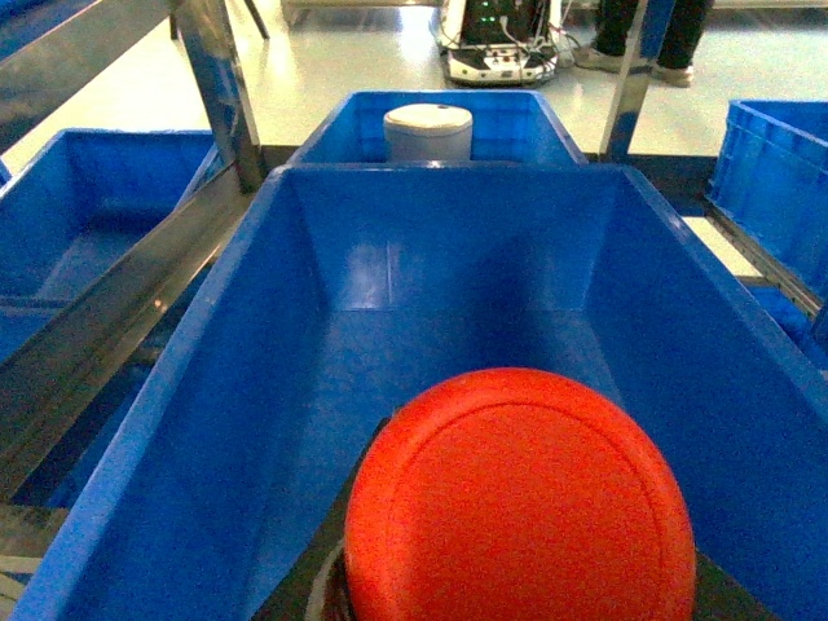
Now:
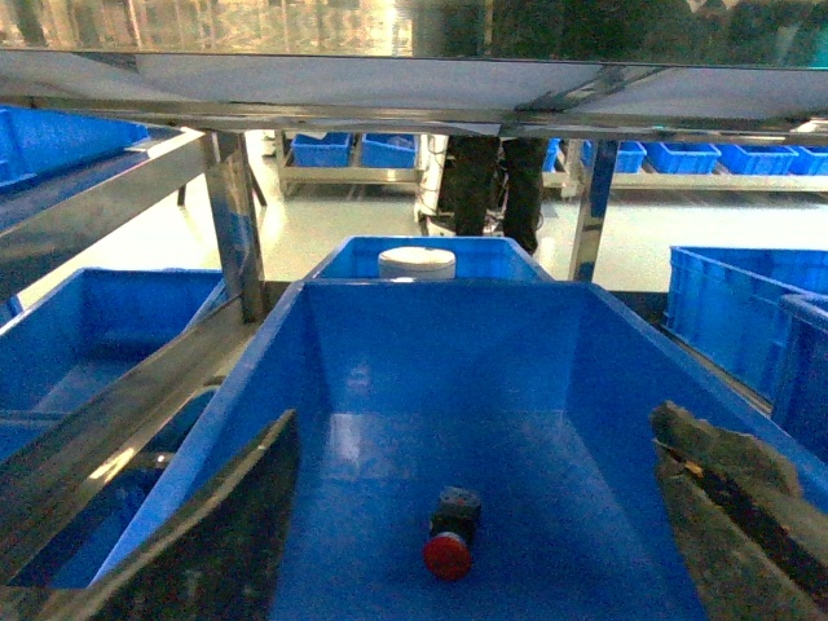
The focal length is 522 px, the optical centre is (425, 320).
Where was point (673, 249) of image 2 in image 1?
[732, 103]
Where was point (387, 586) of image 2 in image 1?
hidden
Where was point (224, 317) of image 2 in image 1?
[220, 187]
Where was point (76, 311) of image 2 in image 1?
[66, 179]
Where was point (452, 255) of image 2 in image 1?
[469, 115]
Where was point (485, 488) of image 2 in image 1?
hidden
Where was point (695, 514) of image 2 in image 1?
on the gripper
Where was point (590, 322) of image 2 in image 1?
[622, 216]
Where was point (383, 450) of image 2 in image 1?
[383, 356]
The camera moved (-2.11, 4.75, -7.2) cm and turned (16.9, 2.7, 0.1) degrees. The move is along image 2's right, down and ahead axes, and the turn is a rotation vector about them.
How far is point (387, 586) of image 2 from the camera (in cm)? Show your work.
In image 1: hidden, so can't triangulate
Depth by eye ~ 40.9 cm
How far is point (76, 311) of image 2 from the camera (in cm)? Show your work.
In image 1: (66, 179)
Lens distortion: small
Corrected for the turn = (66, 179) rotated by (-16.9, -2.7, -0.1) degrees = (42, 335)
Disparity in x = 42 - 76 = -34 px
Pixels from centre = 42 - 425 = -383 px
Depth = (focal length * move right - pixels from centre * move ahead) / disparity = (522 * (-2.11) - (-383) * (-7.2)) / (-34) = (-1101.42 - 2757.6) / (-34) = -3859.02 / (-34) = 113.5 cm
